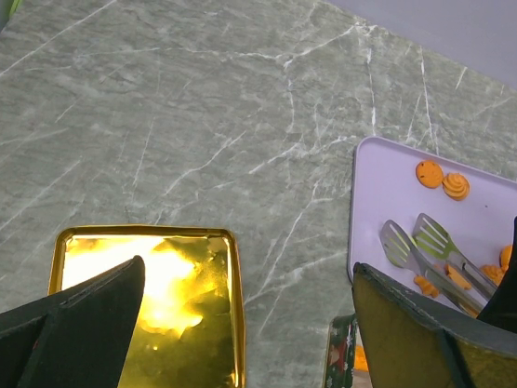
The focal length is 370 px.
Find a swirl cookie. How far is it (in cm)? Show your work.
Pixel: (456, 186)
Endpoints: (446, 176), (466, 196)
Apparent size = sqrt((466 - 446)^2 + (196 - 176)^2) = 28 px
Real size ≈ 4.0 cm
Distance = focal length * real size / apparent size = 370 * 4.0 / 28 = 52.9 cm
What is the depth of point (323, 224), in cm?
44.2
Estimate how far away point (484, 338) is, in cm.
7.3
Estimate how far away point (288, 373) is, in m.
0.376
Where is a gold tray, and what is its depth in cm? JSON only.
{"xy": [183, 369], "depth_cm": 34.6}
